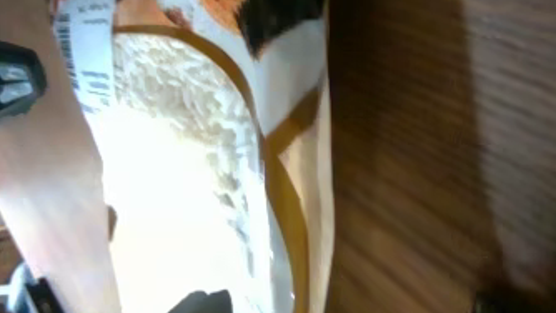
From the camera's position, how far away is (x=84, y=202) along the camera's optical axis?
343 mm

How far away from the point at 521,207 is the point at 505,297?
0.02 m

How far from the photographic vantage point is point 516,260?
0.287 feet

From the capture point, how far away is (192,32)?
11.5cm

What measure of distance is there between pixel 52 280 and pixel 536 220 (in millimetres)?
548

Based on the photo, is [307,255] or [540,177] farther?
[307,255]

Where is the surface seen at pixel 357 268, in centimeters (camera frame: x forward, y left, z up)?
(12.6, -1.9, -2.6)

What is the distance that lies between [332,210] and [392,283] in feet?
0.07

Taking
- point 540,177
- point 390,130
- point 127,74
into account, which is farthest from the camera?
point 127,74

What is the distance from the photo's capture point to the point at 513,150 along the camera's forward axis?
82mm

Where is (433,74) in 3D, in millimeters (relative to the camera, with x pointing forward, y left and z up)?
(91, -27, 14)

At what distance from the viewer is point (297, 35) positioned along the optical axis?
10.0 cm

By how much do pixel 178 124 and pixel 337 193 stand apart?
0.131 ft

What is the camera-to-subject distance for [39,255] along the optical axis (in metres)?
0.59

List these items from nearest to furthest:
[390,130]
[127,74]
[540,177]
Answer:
[540,177] → [390,130] → [127,74]

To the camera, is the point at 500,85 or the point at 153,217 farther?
the point at 153,217

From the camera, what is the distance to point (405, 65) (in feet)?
0.32

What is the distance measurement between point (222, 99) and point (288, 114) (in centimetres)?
1.6

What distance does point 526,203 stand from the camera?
83 millimetres

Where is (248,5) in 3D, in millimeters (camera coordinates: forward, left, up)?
(101, 5, 28)

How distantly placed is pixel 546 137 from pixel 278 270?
62 millimetres

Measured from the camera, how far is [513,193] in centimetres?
8.4
